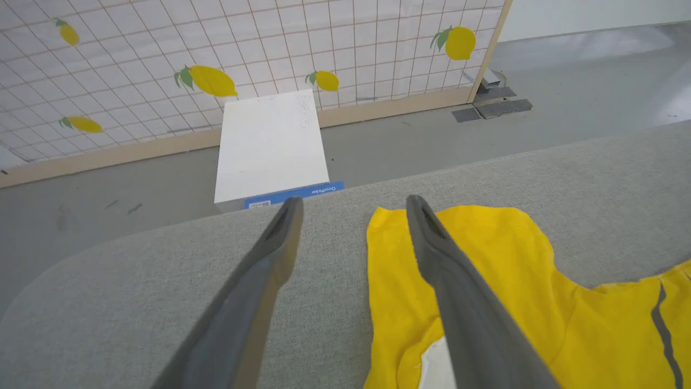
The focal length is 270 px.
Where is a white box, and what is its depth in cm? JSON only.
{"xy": [272, 161], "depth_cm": 54.9}
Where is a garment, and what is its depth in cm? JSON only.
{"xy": [608, 333], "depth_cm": 15.5}
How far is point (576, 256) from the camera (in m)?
0.19
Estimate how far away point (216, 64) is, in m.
0.57
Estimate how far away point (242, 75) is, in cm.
60.3
